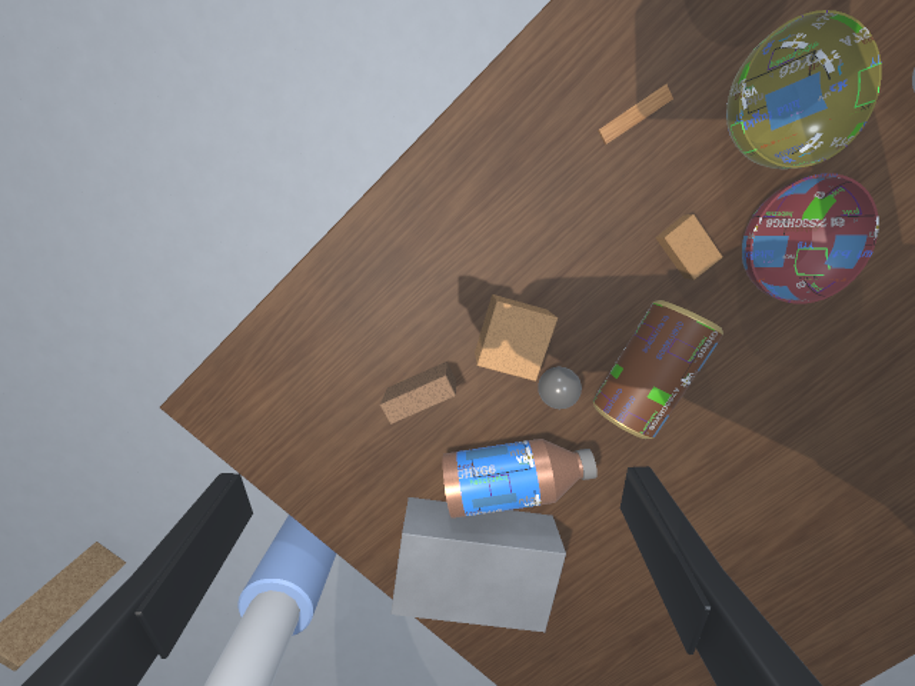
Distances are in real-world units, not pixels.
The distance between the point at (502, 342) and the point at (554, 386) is 71 millimeters.
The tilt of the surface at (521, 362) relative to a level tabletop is 0°.
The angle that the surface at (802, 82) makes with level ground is 33°.
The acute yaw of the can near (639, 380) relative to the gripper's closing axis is 62°.
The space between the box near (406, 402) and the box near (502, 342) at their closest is 31 millimeters.
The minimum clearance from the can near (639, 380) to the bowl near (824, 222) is 51 millimeters.
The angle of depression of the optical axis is 75°.
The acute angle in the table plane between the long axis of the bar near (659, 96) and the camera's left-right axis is 33°.
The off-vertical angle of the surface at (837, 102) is 36°.
